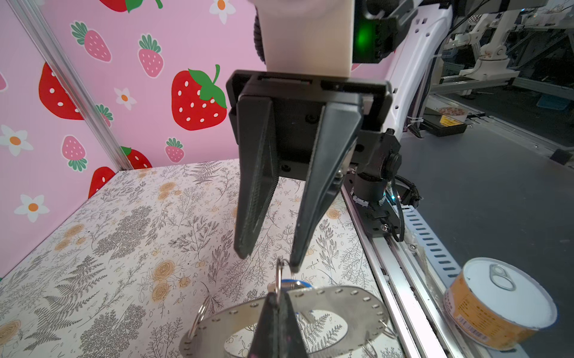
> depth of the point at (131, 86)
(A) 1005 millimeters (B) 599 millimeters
(B)
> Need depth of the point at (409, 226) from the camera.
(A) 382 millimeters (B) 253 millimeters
(A)
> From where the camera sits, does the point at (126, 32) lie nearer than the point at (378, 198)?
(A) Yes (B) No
(B)
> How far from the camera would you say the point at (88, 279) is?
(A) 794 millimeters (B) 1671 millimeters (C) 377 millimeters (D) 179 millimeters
(C)
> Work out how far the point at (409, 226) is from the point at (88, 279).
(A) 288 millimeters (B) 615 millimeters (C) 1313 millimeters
(B)
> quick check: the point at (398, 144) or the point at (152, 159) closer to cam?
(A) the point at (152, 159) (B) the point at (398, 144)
(B)
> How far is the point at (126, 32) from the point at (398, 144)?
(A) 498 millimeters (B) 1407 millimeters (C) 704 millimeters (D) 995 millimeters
(C)
